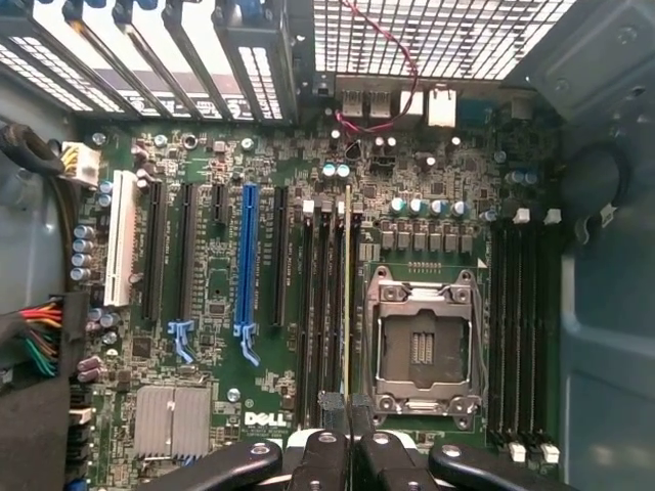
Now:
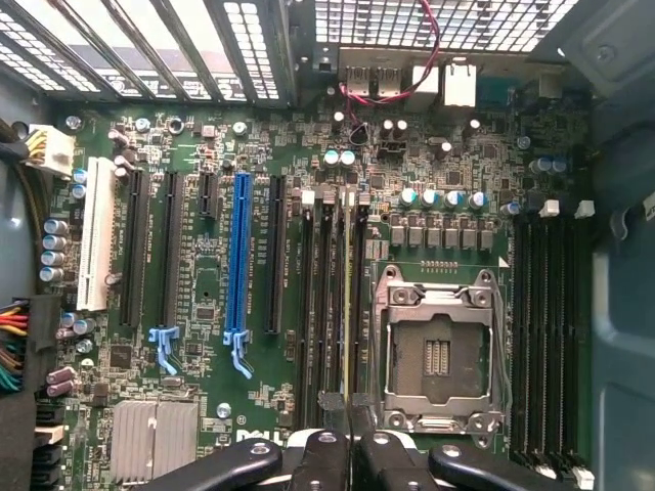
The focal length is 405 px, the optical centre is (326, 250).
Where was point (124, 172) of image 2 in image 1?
[145, 183]
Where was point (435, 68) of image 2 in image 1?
[420, 92]
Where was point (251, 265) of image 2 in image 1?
[257, 266]
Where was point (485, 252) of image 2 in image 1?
[466, 254]
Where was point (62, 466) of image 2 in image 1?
[91, 444]
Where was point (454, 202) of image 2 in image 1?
[438, 210]
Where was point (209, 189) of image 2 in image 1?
[220, 198]
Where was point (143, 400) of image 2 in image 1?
[162, 385]
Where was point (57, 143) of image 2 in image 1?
[86, 158]
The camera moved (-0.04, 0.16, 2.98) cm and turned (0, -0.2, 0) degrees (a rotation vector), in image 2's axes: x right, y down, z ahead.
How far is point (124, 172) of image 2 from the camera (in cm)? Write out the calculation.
Same point in image 1: (145, 183)
Lens distortion: small
Corrected for the turn = (145, 183) rotated by (0, 0.2, 0) degrees = (147, 183)
Parallax in x = 147 - 124 = 23 px
Pixels from centre = 147 - 326 = -179 px
Depth = (focal length * move right - pixels from centre * move ahead) / parallax = (405 * (-0.04) - (-179) * 2.98) / 23 = (-16.2 - (-533.42)) / 23 = 517.22 / 23 = 22.5 cm
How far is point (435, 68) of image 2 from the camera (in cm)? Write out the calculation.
Same point in image 1: (420, 92)
Lens distortion: small
Corrected for the turn = (420, 92) rotated by (0, 0.2, 0) degrees = (421, 92)
Parallax in y = 92 - 68 = 24 px
Pixels from centre = 92 - 250 = -158 px
Depth = (focal length * move down - pixels from centre * move ahead) / parallax = (405 * 0.16 - (-158) * 2.98) / 24 = (64.8 - (-470.84)) / 24 = 535.64 / 24 = 22.3 cm
